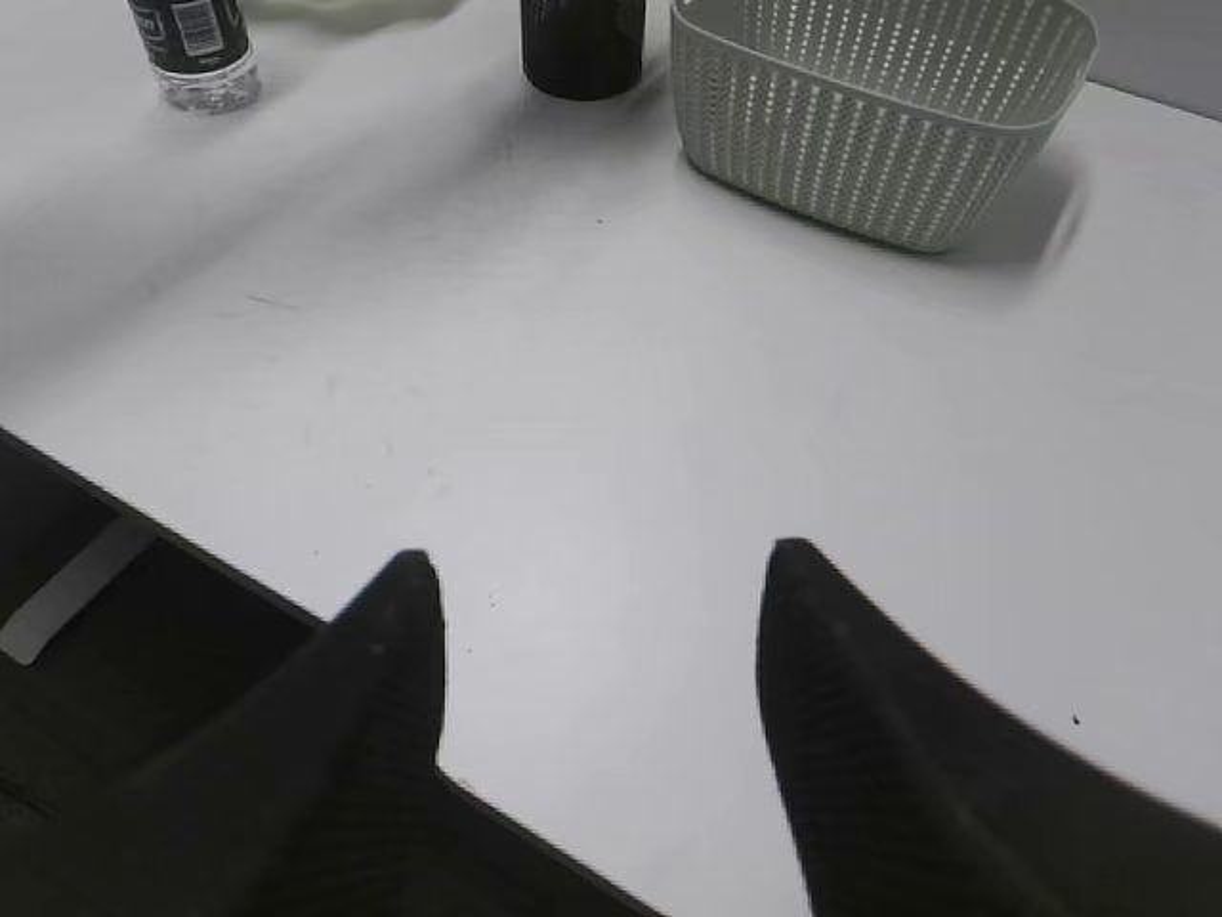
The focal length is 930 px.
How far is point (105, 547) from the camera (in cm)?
116.4
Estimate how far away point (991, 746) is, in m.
0.075
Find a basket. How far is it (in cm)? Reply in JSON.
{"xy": [869, 125], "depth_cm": 44.5}
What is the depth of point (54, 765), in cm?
101.3
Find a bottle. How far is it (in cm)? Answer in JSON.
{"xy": [193, 46], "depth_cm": 52.9}
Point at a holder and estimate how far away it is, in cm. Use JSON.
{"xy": [583, 46], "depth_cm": 56.1}
